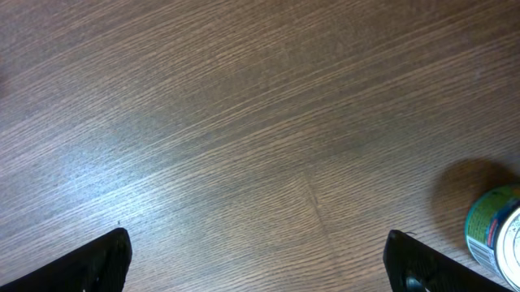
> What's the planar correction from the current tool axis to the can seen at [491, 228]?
0.157 m right / 0.053 m down
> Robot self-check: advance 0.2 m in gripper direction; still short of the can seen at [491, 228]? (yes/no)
no
